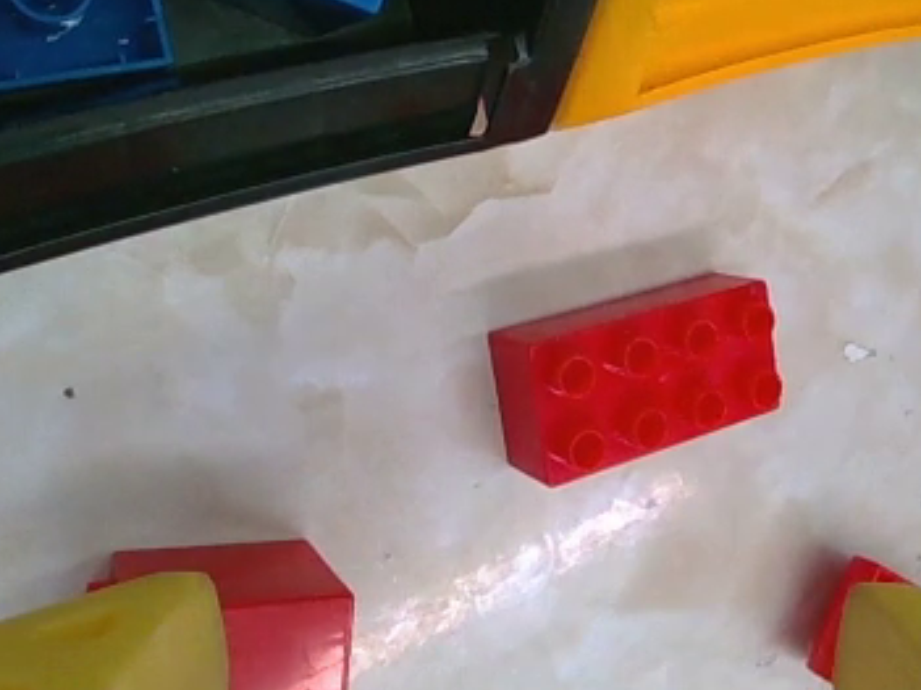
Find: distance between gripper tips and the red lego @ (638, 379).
133 mm
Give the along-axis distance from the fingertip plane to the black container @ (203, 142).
82 mm
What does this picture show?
Red plastic toy bricks lie on a pale, marbled surface beside a black and yellow object with blue pieces in it, with yellow gripper tips at the bottom corners.
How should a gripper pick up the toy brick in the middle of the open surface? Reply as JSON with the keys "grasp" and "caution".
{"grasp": "Close the jaws across the brick's two long sides, turning the gripper to match its tilt", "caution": "Squeeze firmly enough to hold the smooth plastic, and avoid gripping by the studs"}
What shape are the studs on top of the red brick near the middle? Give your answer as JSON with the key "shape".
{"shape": "round"}
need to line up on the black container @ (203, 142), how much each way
left by 51 mm and up by 17 mm
